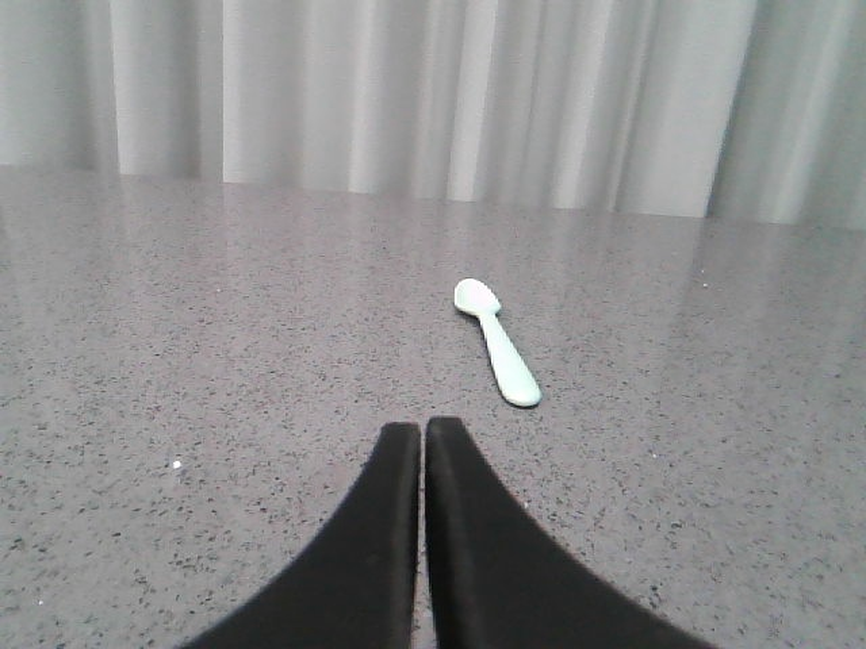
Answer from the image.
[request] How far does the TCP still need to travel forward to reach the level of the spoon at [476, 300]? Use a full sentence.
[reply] Only counting the approach direction, the spoon at [476, 300] is forward of the fingertip plane by 13.3 inches.
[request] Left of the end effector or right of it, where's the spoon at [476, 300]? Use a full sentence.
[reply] To bring the tool in line with the spoon at [476, 300], nudge it right.
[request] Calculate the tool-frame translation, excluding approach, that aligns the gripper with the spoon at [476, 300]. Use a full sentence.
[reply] In the gripper's frame, pointing the fingers straight at the spoon at [476, 300] calls for a shift of 1.9 inches right and 4.2 inches down.
